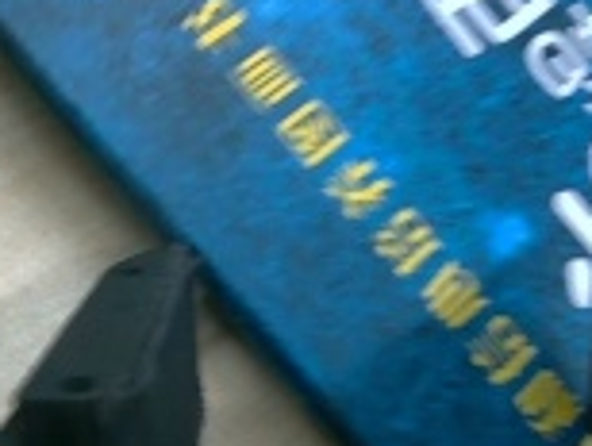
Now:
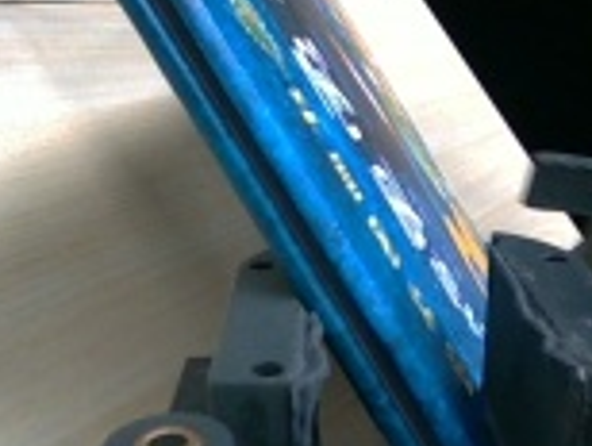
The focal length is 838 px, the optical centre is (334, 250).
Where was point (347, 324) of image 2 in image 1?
moved
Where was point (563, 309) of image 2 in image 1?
on the gripper
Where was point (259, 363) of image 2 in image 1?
on the gripper
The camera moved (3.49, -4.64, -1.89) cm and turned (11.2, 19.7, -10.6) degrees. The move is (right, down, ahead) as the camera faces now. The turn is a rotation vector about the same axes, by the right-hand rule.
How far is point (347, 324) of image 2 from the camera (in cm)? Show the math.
Match in image 1: it moved, so can't triangulate
Depth ~ 10.2 cm
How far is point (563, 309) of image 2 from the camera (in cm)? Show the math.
Match in image 1: it moves with the camera, so can't triangulate
Depth ~ 9.2 cm
